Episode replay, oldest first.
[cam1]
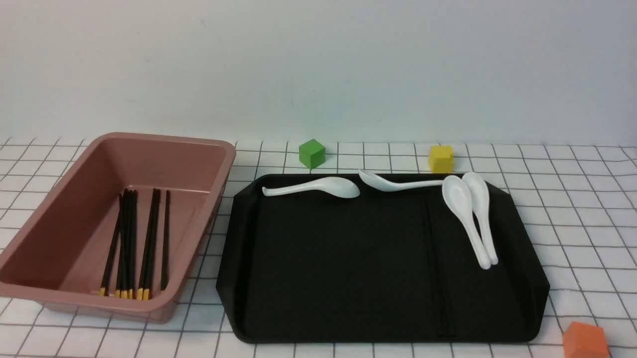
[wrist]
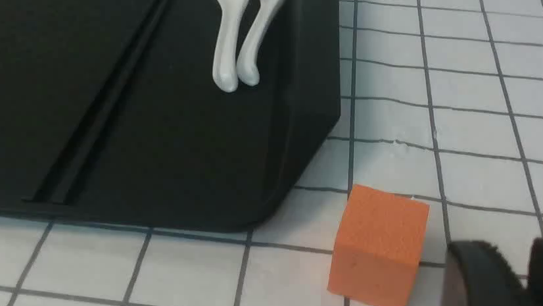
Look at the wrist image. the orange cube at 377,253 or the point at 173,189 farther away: The point at 173,189.
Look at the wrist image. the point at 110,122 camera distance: 33.4cm.
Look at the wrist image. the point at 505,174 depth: 31.7cm.
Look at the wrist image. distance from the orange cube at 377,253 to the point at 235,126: 13.1cm.
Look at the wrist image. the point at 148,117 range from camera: 33.8cm.
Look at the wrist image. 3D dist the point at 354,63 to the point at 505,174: 11.9cm.
